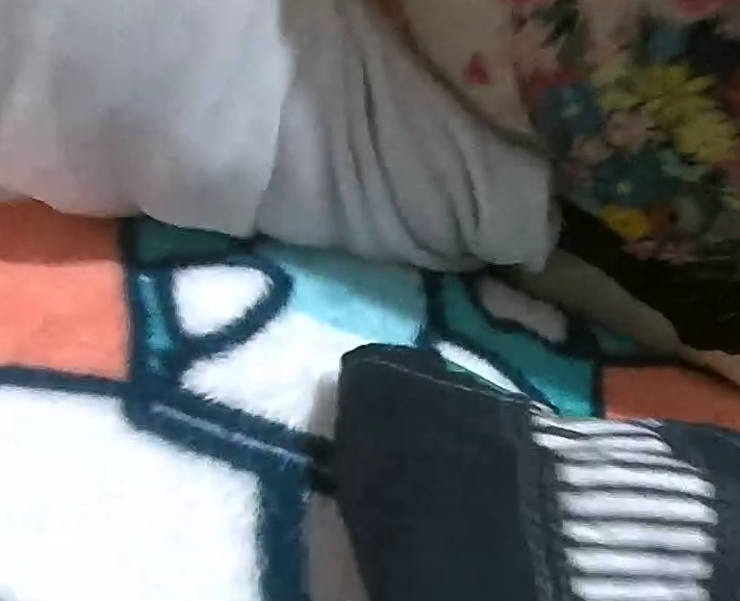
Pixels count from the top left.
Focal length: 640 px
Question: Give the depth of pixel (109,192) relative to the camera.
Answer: Approx. 17 centimeters

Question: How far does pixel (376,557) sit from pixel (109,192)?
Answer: Approx. 12 centimeters

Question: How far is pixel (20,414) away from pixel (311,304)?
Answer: Approx. 9 centimeters

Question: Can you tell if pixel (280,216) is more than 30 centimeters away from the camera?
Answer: No

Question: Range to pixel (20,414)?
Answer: Approx. 15 centimeters

